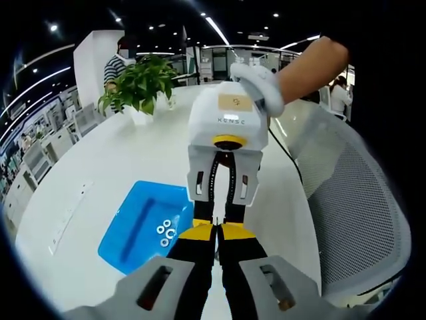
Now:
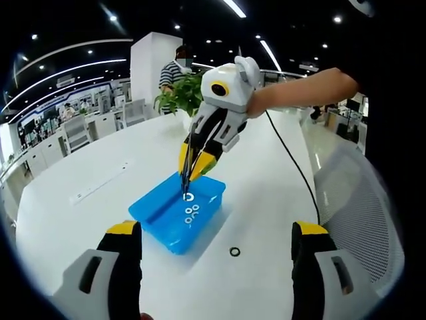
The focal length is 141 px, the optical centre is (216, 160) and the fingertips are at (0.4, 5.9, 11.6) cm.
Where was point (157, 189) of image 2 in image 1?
[122, 211]
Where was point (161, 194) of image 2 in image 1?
[127, 216]
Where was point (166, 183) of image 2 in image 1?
[129, 199]
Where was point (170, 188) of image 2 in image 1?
[135, 205]
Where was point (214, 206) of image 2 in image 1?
[187, 218]
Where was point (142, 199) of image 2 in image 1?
[110, 229]
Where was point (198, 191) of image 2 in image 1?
[163, 201]
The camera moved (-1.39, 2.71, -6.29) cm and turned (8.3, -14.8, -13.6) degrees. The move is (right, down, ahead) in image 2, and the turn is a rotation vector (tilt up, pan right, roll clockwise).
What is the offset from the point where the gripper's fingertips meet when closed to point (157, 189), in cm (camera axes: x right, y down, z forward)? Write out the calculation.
In image 1: (122, 211)
Lens distortion: too large to triangulate
Estimated depth ≈ 27.1 cm
Right of the camera ≈ -12.2 cm
Down from the camera ≈ 6.0 cm
From the fingertips = (right, down, depth) - fingertips = (-12.2, 6.0, 27.1) - (0.4, 5.9, 11.6) = (-12.6, 0.1, 15.5) cm
If I closed now, would that point be between the fingertips? no
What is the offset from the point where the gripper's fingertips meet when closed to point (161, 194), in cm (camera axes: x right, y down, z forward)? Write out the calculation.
In image 1: (127, 216)
Lens distortion: too large to triangulate
Estimated depth ≈ 28.1 cm
Right of the camera ≈ -11.7 cm
Down from the camera ≈ 7.2 cm
From the fingertips = (right, down, depth) - fingertips = (-11.7, 7.2, 28.1) - (0.4, 5.9, 11.6) = (-12.1, 1.3, 16.5) cm
If I closed now, would that point be between the fingertips? no
